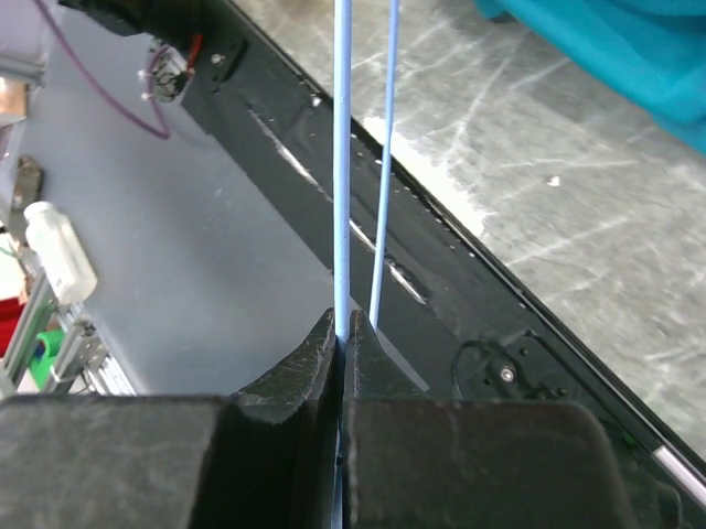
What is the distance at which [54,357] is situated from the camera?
748 mm

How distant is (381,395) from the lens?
76mm

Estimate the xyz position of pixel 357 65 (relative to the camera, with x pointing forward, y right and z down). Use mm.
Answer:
(408, -3, -186)

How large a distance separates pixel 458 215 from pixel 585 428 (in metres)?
0.350

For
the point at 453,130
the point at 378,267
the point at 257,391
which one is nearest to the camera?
the point at 257,391

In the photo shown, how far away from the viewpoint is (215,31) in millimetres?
486

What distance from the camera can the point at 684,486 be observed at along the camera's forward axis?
302 millimetres

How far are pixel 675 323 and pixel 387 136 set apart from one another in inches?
10.52

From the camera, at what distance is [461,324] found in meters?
0.376

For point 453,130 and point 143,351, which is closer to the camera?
point 453,130

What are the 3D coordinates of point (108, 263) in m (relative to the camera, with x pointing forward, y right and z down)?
(0.640, -0.376, 0.003)

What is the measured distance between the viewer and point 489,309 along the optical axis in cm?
36.3

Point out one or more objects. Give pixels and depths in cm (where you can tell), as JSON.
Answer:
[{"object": "hanger", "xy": [342, 165]}, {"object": "table", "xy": [574, 220], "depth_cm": 32.7}]

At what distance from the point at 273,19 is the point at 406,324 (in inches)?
13.64

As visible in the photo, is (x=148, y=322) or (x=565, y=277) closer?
(x=565, y=277)

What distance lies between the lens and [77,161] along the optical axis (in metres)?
0.662

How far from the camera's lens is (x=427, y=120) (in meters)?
0.378

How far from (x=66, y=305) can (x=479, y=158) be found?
715 mm
